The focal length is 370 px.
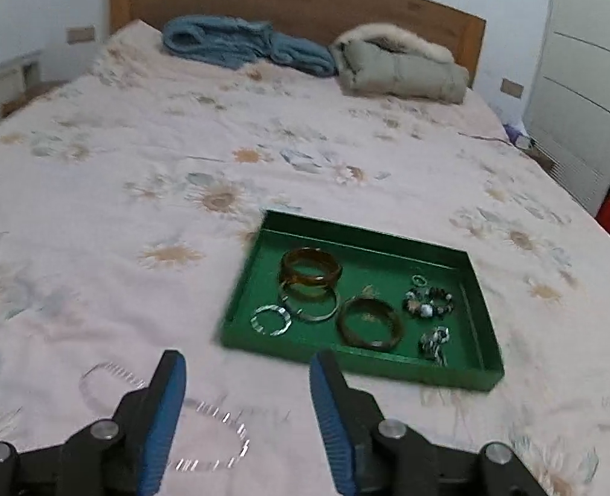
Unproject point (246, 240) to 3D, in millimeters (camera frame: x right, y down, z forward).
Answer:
(-78, -10, 494)

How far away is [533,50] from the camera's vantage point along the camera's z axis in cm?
163.3

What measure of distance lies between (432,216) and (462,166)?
0.361 metres

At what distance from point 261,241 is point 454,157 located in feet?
2.291

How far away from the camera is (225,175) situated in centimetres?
63.8

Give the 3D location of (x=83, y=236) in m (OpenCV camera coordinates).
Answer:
(-0.299, -0.018, 0.440)

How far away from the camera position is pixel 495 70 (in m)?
1.730

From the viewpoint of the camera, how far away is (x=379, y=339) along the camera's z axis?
0.393 metres

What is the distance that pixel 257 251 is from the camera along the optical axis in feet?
1.556

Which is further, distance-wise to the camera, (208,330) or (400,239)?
(400,239)

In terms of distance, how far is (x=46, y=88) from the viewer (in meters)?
1.461

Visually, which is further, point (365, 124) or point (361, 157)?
point (365, 124)

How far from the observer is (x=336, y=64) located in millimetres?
1347

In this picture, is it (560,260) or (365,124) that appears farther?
(365,124)

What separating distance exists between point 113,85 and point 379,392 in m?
1.232

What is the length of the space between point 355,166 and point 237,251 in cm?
39.0

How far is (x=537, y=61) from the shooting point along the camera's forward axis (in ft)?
5.500

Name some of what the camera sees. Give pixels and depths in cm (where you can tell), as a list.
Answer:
- wardrobe [598, 35]
- amber bangle [310, 267]
- twisted silver bracelet [271, 321]
- bead bracelet [428, 303]
- brown bangle [370, 330]
- blue blanket [242, 41]: 125.5 cm
